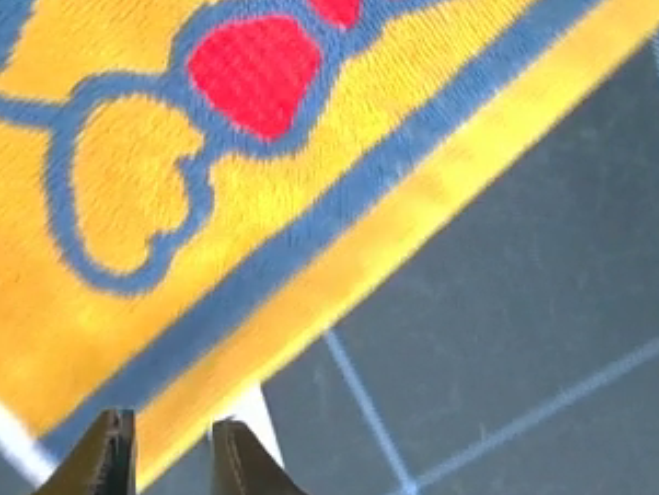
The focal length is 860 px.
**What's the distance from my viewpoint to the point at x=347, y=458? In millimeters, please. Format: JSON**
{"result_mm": 240}

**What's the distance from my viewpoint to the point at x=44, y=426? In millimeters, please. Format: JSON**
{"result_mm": 195}

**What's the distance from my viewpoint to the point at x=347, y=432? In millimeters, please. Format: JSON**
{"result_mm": 237}

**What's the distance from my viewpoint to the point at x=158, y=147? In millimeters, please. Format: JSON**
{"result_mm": 184}

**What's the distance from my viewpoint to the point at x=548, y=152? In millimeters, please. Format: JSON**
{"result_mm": 230}

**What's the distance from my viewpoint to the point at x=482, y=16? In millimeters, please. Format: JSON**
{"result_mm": 201}

